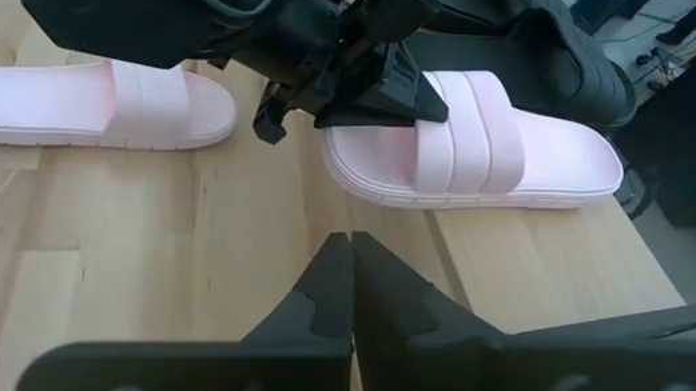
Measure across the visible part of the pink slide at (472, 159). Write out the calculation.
Real span: about 8.7 cm
Opposite edges: (472, 72), (472, 206)
Span in the image = 206 - 72 = 134 px
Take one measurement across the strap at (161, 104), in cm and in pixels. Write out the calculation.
Real span: about 6.7 cm
Opposite edges: (114, 102), (189, 106)
Span in the image = sqrt((189 - 114)^2 + (106 - 102)^2) = 75 px
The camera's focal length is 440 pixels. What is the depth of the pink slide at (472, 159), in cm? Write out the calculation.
Distance from the camera = focal length * real span / span in the image = 440 * 8.7 / 134 = 28.6 cm
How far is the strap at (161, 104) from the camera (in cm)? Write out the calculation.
Distance from the camera = focal length * real span / span in the image = 440 * 6.7 / 75 = 39.3 cm
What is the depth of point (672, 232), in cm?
205.6
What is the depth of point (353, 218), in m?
0.46
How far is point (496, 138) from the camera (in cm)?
26.3
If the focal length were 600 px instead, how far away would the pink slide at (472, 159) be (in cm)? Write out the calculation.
Distance from the camera = focal length * real span / span in the image = 600 * 8.7 / 134 = 39.0 cm
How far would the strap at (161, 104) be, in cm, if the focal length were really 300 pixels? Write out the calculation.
Distance from the camera = focal length * real span / span in the image = 300 * 6.7 / 75 = 26.8 cm
